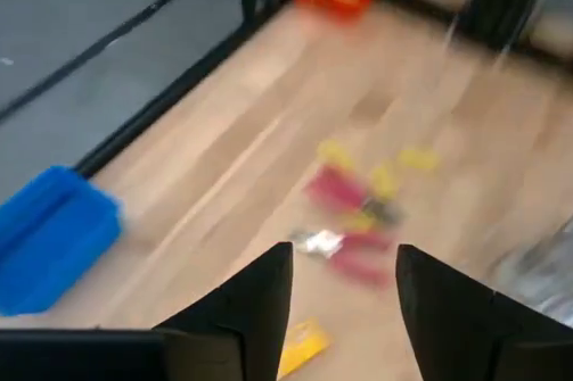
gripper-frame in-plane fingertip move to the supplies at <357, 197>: Right by 5.7 cm, down by 12.7 cm
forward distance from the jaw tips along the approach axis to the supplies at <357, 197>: 39.5 cm
